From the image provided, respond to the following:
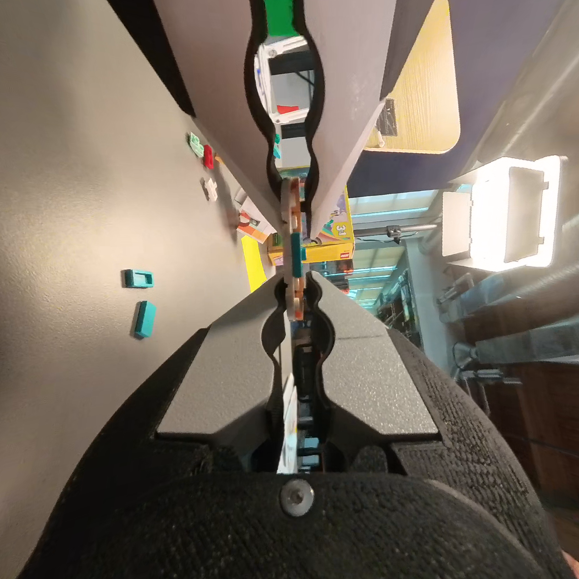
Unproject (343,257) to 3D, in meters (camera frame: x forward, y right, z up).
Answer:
(0.494, 0.096, 0.054)

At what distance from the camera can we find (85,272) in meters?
0.11

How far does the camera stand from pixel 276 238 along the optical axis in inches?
19.05

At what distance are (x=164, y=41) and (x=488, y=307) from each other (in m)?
4.42

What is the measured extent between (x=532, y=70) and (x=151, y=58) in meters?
2.31

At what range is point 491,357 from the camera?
11.769 ft

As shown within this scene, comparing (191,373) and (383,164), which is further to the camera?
(383,164)

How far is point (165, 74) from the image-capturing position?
88 millimetres

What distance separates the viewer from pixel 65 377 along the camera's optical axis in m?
0.10

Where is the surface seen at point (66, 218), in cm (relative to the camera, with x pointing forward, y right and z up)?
(10.3, -7.7, 2.4)

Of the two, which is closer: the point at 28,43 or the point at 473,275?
the point at 28,43

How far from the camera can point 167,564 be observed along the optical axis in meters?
0.04

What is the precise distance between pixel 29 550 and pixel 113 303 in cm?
7.8

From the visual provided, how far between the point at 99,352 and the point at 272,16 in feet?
1.15

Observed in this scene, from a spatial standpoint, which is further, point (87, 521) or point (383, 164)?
point (383, 164)

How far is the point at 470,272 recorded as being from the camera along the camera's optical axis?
4456 mm

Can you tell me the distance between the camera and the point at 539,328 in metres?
2.71

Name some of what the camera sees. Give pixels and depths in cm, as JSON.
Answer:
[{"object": "teal bricks", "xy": [138, 278], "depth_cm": 13.6}]
